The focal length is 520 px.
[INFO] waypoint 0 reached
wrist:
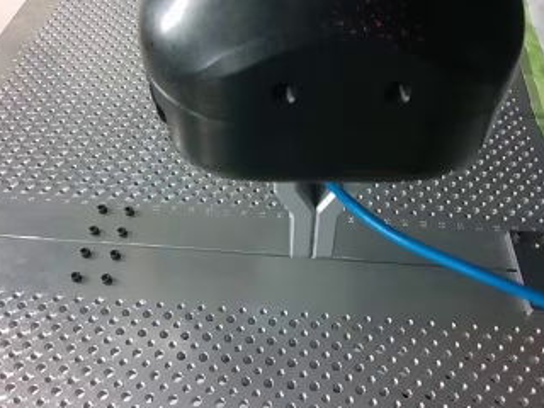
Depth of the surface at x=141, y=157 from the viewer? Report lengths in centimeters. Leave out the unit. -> 63.5
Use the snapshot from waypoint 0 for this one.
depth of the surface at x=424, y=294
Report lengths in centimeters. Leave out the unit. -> 50.9
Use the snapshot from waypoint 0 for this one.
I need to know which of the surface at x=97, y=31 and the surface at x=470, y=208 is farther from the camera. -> surface at x=97, y=31
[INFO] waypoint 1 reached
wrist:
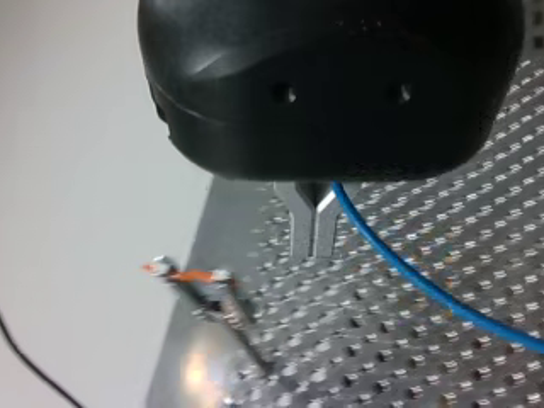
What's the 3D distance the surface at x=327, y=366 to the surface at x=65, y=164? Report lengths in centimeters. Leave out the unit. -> 30.0
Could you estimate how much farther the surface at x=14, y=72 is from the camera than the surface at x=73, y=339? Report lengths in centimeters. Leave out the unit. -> 17.0
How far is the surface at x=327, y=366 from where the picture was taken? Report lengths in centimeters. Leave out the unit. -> 34.0
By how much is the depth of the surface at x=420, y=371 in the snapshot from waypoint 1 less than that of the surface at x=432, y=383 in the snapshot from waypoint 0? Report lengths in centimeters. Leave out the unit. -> 11.8
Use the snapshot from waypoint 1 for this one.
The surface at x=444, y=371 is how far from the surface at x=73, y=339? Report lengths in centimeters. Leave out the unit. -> 26.4
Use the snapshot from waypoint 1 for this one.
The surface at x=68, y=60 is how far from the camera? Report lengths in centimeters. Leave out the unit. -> 55.1
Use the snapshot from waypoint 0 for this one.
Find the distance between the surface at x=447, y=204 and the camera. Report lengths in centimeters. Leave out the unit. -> 59.1
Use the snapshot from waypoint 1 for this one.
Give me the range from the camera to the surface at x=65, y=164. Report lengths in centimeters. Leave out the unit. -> 47.6
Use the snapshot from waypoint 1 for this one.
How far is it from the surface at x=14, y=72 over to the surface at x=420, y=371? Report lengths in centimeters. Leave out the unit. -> 49.7
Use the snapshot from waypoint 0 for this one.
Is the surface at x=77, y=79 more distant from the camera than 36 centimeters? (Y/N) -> Y
